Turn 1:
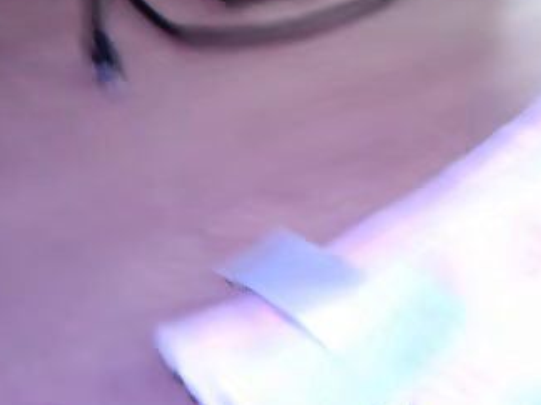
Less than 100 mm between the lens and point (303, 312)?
no
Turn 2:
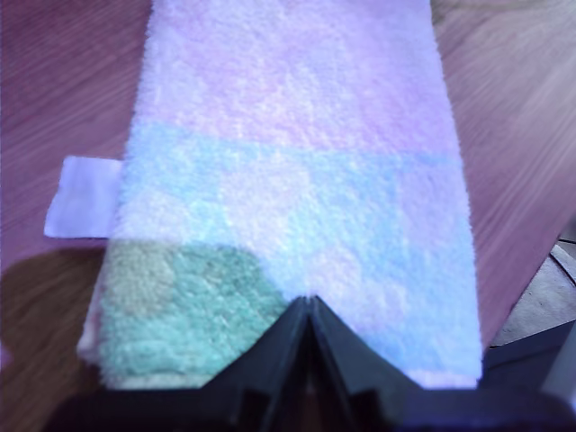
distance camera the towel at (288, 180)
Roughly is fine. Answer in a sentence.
Measured from the camera, the towel at (288, 180) is 148 mm away.
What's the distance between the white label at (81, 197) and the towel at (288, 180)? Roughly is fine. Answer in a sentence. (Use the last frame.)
Measured in 3D, the distance from the white label at (81, 197) to the towel at (288, 180) is 70 mm.
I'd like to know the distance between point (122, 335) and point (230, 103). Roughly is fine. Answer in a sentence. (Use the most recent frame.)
The direct distance between point (122, 335) and point (230, 103) works out to 89 mm.
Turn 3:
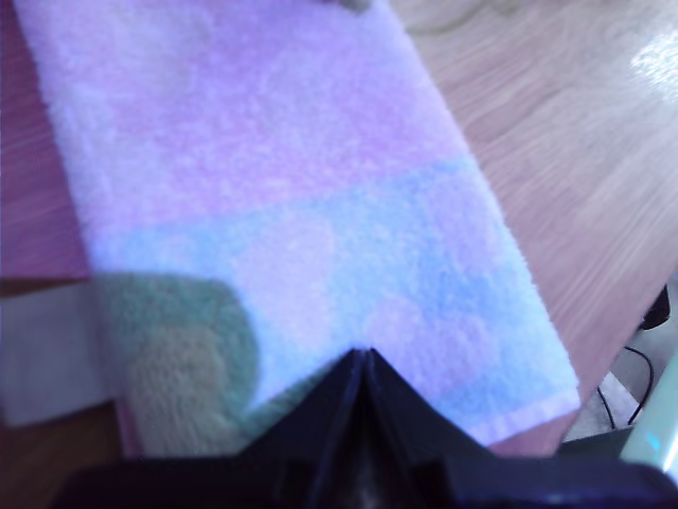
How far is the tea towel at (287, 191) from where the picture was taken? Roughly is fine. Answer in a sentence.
The depth of the tea towel at (287, 191) is 145 mm.
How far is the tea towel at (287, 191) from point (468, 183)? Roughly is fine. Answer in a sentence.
In the real scene, the tea towel at (287, 191) and point (468, 183) are separated by 64 mm, point to point.
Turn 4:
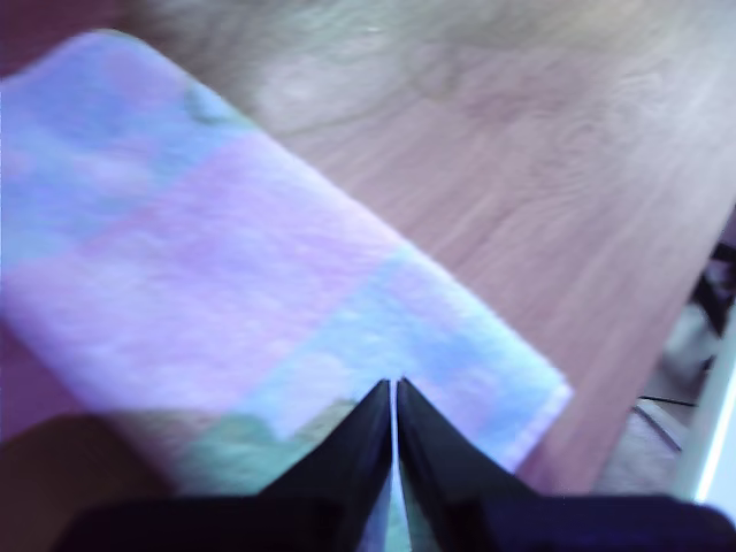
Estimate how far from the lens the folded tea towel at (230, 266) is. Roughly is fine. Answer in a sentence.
The scene depth at the folded tea towel at (230, 266) is 189 mm.
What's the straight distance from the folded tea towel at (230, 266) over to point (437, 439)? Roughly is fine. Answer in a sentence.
The folded tea towel at (230, 266) and point (437, 439) sit about 117 mm from each other.
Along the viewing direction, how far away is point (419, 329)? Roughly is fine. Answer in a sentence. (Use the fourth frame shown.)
The camera's distance to point (419, 329) comes out to 191 mm.
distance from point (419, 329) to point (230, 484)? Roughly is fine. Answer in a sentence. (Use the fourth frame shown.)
Measured in 3D, the distance from point (419, 329) to point (230, 484) is 82 mm.
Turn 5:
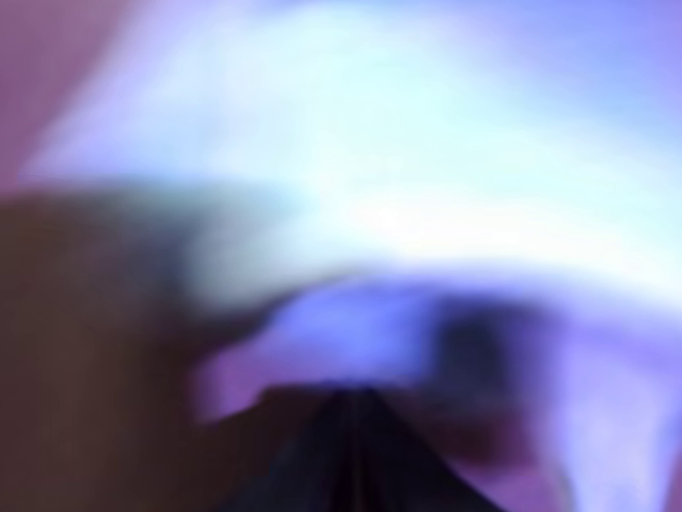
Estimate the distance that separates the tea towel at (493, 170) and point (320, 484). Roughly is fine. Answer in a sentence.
In the real scene, the tea towel at (493, 170) and point (320, 484) are separated by 79 mm, point to point.
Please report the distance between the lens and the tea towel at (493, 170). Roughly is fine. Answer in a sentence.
The tea towel at (493, 170) is at a depth of 148 mm.
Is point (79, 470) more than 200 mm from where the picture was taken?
no
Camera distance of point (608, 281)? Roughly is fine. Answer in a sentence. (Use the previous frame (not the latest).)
The z-distance from the camera to point (608, 281) is 254 mm.
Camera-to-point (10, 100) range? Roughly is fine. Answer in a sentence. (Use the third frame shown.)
In camera coordinates, point (10, 100) has a depth of 134 mm.
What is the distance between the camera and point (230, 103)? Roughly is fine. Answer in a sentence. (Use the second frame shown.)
The scene depth at point (230, 103) is 155 mm.
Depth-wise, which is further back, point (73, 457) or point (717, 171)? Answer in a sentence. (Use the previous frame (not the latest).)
Of point (73, 457) and point (717, 171), the more remote from the camera is point (717, 171).
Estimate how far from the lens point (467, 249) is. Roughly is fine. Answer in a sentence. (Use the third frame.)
The z-distance from the camera to point (467, 249) is 156 mm.
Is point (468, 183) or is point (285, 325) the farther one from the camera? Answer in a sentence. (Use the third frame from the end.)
Measured from the camera, the farther of point (468, 183) and point (285, 325) is point (468, 183).
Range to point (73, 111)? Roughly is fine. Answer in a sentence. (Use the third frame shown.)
Point (73, 111) is at a depth of 134 mm.
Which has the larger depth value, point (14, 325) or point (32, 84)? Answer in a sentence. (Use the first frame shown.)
Measured from the camera, the farther of point (14, 325) and point (32, 84) is point (32, 84).
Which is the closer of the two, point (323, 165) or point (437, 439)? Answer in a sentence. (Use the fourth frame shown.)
Of point (437, 439) and point (323, 165), the one nearer the lens is point (437, 439).
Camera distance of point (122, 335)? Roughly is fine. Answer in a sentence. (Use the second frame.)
The depth of point (122, 335) is 117 mm.
